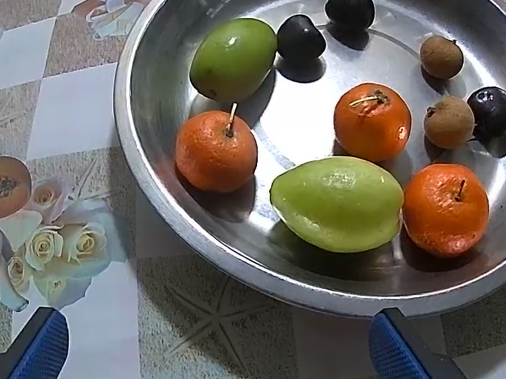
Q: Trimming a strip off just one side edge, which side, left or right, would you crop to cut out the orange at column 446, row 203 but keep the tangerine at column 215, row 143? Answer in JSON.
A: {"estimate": "right"}
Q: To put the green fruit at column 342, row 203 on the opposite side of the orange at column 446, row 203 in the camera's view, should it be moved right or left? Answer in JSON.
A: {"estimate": "right"}
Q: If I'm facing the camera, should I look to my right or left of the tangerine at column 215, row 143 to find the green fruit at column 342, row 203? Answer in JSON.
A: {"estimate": "left"}
